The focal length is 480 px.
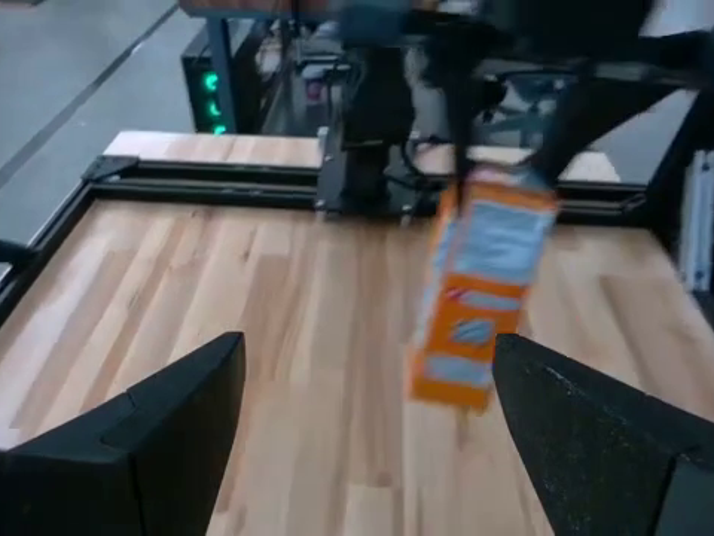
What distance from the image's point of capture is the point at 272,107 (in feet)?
7.812

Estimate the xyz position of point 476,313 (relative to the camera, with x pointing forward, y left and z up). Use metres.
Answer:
(0.234, -0.057, -0.022)

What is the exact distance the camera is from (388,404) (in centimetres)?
43.0

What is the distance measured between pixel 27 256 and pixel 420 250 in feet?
1.463

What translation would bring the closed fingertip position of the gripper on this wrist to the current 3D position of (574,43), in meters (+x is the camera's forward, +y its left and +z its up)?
(0.094, -0.086, 0.113)

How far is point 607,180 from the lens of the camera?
2.304 ft

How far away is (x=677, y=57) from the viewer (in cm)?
20.6

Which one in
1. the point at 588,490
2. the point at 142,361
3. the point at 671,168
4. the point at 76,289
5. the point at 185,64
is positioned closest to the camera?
the point at 588,490

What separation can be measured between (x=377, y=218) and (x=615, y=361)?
0.307m

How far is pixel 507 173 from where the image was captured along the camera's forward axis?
0.769 ft

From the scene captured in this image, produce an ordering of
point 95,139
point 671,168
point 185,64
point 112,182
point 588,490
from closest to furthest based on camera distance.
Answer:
point 588,490 < point 671,168 < point 112,182 < point 185,64 < point 95,139

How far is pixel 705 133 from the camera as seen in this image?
538 mm

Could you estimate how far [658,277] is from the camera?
562 millimetres

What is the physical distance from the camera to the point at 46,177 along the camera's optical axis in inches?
87.17

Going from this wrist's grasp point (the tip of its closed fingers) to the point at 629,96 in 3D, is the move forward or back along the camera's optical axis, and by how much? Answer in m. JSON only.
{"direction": "forward", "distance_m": 0.103}

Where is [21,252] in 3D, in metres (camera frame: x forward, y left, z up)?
(0.507, 0.369, 0.017)

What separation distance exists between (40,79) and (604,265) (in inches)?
142.49

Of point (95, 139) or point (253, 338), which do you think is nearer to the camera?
point (253, 338)

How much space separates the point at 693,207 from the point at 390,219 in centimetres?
34.2

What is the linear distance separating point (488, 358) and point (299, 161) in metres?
0.529

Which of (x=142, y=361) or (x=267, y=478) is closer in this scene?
(x=267, y=478)

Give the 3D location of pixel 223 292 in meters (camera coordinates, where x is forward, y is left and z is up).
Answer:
(0.521, 0.146, -0.027)

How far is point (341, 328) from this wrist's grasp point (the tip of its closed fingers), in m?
0.384

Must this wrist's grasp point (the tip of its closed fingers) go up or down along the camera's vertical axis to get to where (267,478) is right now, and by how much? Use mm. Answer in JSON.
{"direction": "down", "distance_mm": 147}

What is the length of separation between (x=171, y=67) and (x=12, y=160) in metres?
1.290

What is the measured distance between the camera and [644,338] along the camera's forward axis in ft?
1.631

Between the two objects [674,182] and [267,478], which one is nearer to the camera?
[267,478]
